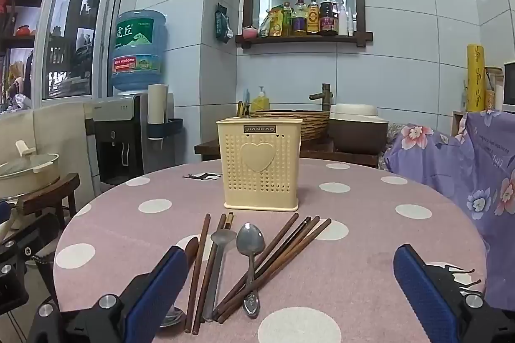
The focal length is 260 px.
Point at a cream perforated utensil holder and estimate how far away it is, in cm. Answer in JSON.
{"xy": [260, 148], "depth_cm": 41.5}
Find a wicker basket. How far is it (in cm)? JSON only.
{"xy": [315, 120], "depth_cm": 105.2}
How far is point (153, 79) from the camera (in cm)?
102.0
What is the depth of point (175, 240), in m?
0.332
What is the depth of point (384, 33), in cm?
119.8
